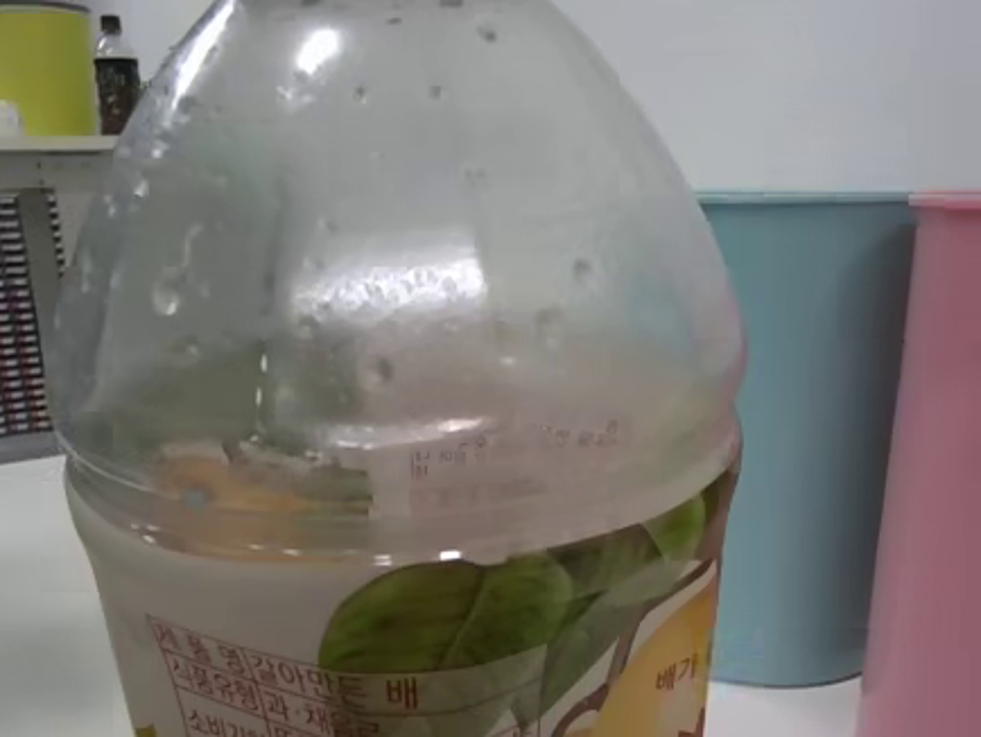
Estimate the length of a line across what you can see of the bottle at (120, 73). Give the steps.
True size ≈ 6.6 cm
Edges: (95, 76), (138, 71)
Size in the image = √((138 − 95)² + (76 − 71)²) = 43 px
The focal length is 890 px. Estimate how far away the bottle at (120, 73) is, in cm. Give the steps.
Distance from the camera = focal length × true size ÷ size in the image = 890 × 6.6 ÷ 43 = 136.6 cm
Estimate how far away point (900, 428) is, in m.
0.310
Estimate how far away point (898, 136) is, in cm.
50.3
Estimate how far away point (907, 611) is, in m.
0.308
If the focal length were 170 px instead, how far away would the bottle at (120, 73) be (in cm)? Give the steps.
Distance from the camera = focal length × true size ÷ size in the image = 170 × 6.6 ÷ 43 = 26.1 cm
